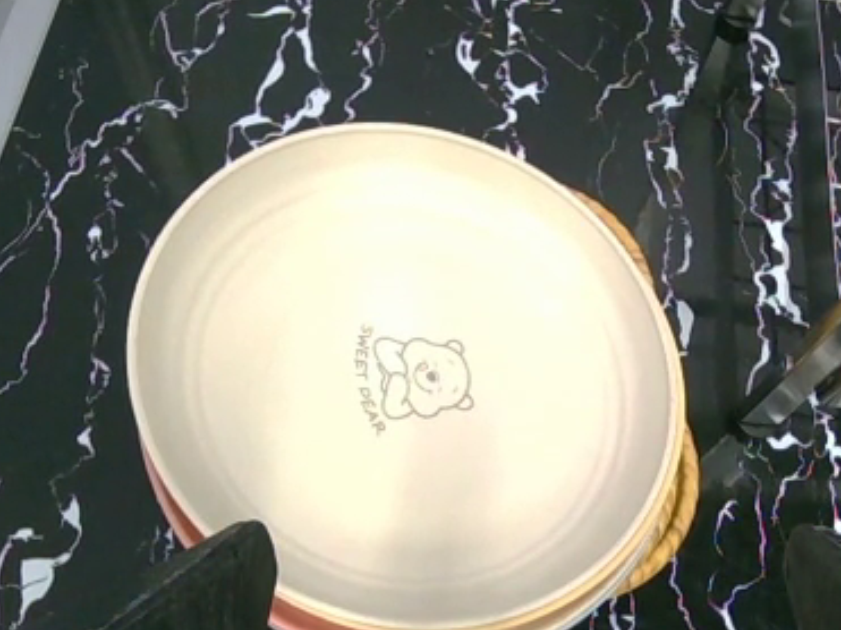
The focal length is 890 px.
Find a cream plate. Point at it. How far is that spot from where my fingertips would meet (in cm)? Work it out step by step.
Where the fingertips would meet: pixel (536, 549), depth ~ 14.9 cm
Cream plate: pixel (400, 359), depth ~ 33.9 cm
Ahead = object depth - fingertip depth = 33.9 - 14.9 = 19.0 cm
Right of the fingertips ~ -5.4 cm
Down from the fingertips ~ -4.8 cm
Straight-line distance = sqrt(ahead**2 + right**2 + down**2) = sqrt(19.0**2 + (-5.4)**2 + (-4.8)**2) = 20.3 cm
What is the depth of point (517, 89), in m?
0.487
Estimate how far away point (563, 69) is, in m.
0.497
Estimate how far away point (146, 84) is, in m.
0.452
